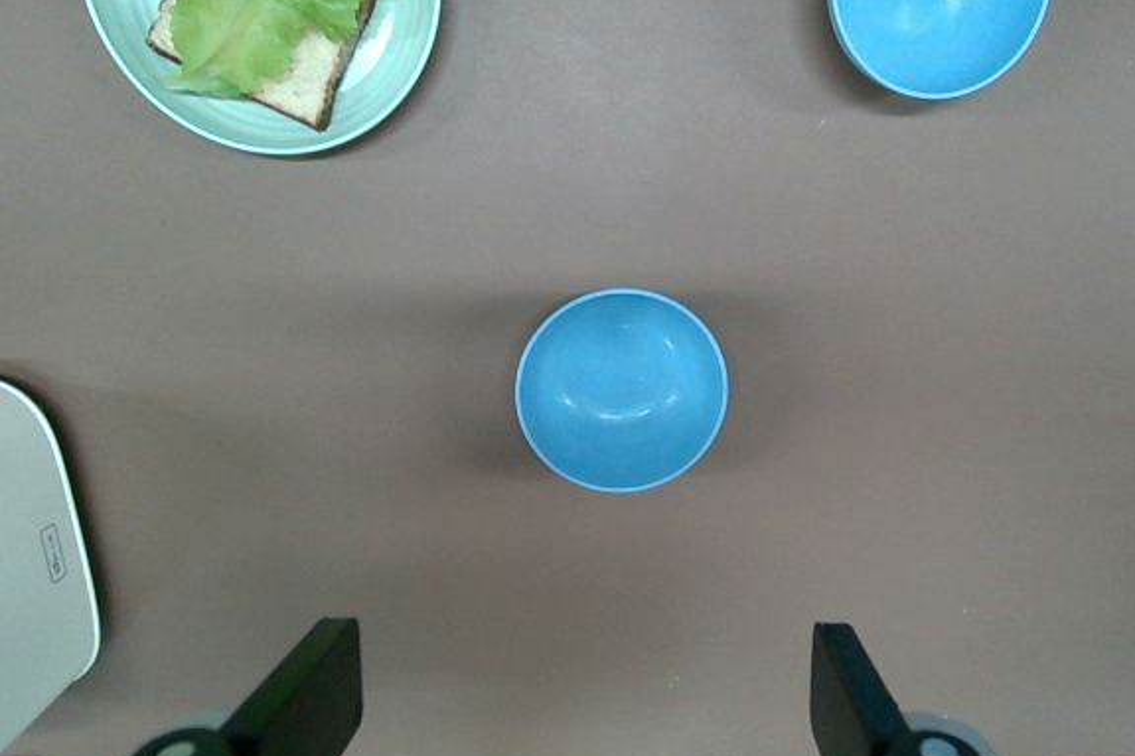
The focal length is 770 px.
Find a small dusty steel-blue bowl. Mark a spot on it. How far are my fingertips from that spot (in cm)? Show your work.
Where the fingertips would meet: pixel (589, 639), depth ≈ 16.4 cm
Small dusty steel-blue bowl: pixel (620, 391), depth ≈ 52.5 cm
Ahead = object depth − fingertip depth = 52.5 − 16.4 = 36.1 cm
Right of the fingertips ≈ -0.1 cm
Down from the fingertips ≈ -3.4 cm
Straight-line distance = √(ahead² + right² + down²) = √(36.1² + (-0.1)² + (-3.4)²) = 36.3 cm
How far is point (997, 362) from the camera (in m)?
0.56
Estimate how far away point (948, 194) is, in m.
0.52
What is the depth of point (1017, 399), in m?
0.56
